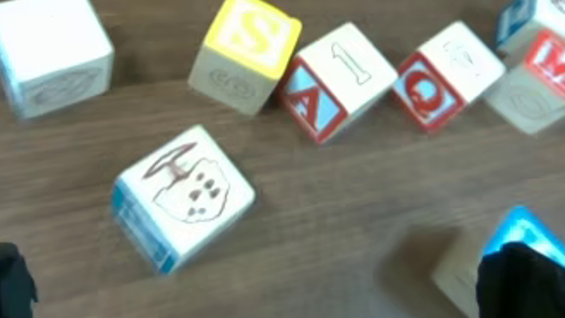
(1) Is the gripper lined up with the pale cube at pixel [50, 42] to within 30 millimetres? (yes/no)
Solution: No.
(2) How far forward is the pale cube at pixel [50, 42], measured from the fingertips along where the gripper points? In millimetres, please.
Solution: 92
